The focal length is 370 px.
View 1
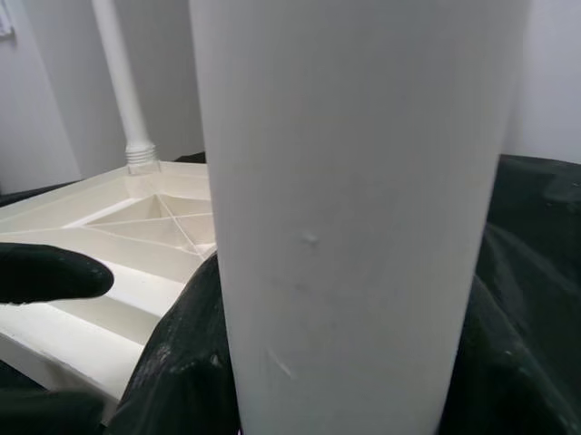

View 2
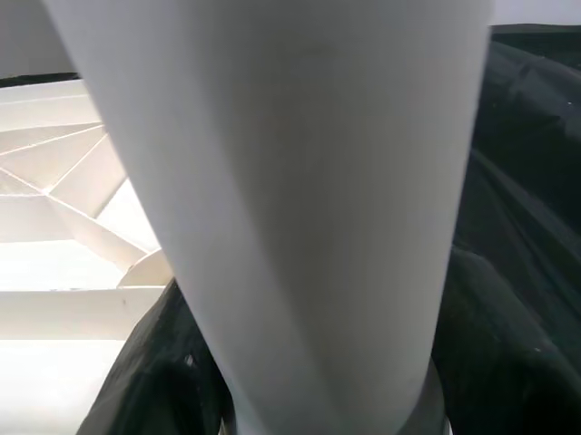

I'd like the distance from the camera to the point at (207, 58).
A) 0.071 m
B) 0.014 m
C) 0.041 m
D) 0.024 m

C)

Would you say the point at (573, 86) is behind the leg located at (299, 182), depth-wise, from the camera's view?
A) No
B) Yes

B)

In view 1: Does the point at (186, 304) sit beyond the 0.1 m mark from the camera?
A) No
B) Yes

A)

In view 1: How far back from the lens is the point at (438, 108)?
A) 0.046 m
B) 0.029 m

A)

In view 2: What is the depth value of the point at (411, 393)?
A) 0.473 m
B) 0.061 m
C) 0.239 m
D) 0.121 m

B)

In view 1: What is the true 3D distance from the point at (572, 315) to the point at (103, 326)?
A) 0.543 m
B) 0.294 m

B)

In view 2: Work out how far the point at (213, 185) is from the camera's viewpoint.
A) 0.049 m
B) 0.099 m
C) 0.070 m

A)

